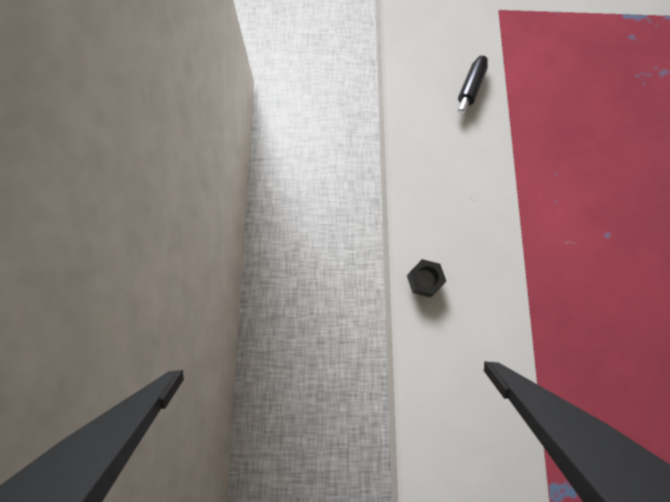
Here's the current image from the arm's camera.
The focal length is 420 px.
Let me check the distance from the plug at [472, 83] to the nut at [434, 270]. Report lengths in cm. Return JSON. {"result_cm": 13.2}
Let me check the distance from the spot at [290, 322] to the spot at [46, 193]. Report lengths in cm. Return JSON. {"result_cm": 71.4}
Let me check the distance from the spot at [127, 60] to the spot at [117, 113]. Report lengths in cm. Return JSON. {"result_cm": 6.5}
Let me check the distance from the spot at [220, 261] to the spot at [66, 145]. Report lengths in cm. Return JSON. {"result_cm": 48.7}
